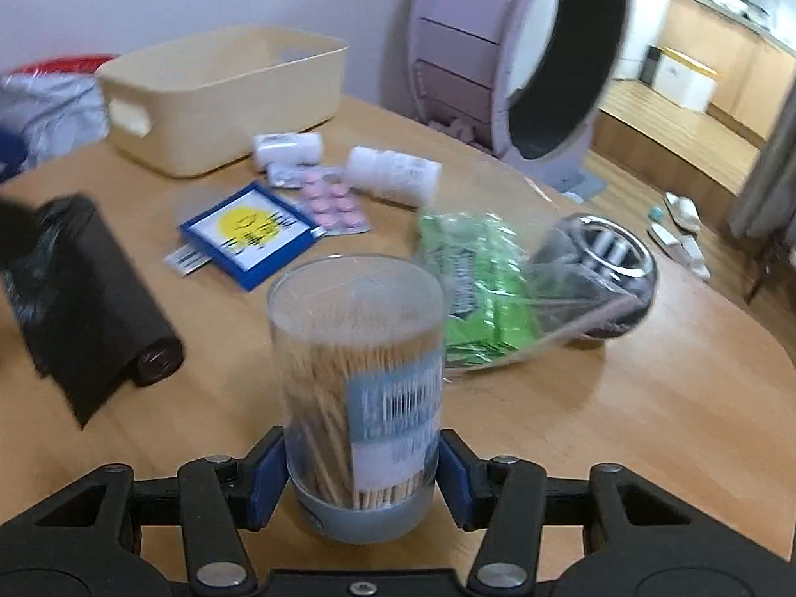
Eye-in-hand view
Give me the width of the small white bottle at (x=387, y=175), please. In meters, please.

Roughly 0.032 m.

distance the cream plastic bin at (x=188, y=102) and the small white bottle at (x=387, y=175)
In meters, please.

Estimated: 0.139 m.

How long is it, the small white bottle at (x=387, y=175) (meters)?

I'd say 0.061 m.

